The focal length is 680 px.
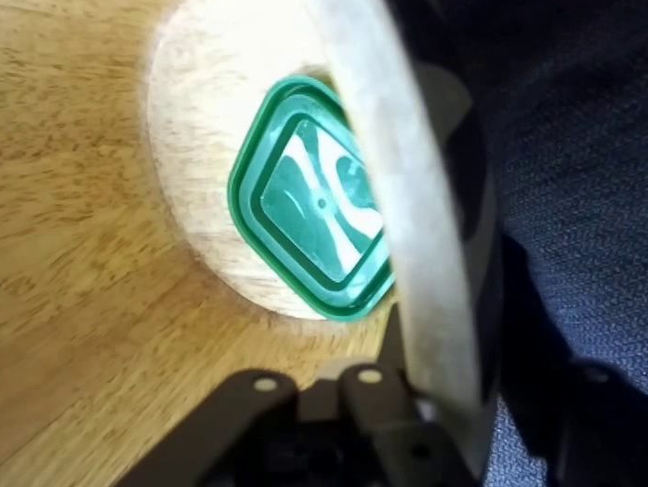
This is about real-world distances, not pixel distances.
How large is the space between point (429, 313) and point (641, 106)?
0.682ft

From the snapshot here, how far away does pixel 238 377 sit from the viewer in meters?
0.122

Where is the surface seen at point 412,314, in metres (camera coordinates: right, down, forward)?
(0.015, 0.012, 0.116)

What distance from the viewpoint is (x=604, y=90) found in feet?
0.929

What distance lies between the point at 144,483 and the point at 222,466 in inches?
0.45

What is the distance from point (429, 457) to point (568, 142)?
0.238 metres

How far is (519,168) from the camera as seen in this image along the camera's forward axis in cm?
32.2

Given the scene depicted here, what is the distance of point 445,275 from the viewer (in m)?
0.112

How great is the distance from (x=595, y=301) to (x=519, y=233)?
4.8cm

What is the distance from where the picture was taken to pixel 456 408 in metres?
0.120

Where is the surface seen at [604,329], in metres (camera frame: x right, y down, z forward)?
(0.133, 0.041, 0.321)

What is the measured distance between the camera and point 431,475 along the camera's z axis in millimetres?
90

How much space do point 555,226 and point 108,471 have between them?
0.219 m

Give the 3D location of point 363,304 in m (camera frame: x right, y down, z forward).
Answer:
(0.016, 0.024, 0.267)

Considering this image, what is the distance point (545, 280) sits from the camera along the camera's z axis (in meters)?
0.334

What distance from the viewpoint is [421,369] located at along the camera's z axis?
12.0 cm

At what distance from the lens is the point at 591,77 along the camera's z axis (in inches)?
11.19

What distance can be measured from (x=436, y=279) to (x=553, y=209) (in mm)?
223
